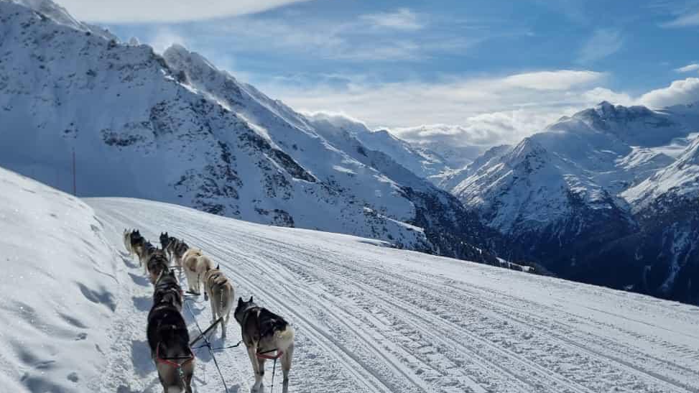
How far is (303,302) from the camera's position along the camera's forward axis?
1348 cm

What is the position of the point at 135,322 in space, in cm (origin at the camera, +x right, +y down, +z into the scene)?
(-412, 244, 1090)

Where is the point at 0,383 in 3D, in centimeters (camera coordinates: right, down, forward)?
(-396, 212, 644)

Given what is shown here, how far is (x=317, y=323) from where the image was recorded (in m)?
11.5

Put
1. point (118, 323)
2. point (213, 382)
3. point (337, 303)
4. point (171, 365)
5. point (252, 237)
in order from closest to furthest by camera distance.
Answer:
point (171, 365), point (213, 382), point (118, 323), point (337, 303), point (252, 237)

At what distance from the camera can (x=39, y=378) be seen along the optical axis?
684cm

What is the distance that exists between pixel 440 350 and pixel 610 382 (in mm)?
2717

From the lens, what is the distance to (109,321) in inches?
400

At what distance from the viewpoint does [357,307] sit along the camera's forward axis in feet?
42.4

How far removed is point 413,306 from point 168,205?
4199cm

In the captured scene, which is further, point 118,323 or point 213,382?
point 118,323

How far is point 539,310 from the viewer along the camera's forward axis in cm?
1268

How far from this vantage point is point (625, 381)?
27.6 ft

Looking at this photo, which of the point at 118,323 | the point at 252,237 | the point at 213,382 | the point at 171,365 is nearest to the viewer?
the point at 171,365

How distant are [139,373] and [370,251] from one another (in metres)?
16.9

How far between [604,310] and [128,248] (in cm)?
1520

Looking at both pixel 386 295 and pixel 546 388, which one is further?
pixel 386 295

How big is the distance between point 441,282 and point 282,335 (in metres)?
9.02

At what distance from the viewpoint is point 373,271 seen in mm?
17853

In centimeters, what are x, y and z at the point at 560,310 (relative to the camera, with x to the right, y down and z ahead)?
(479, 258, 1278)

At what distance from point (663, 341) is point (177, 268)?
531 inches

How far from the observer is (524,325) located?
1134 cm

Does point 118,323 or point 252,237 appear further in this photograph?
point 252,237
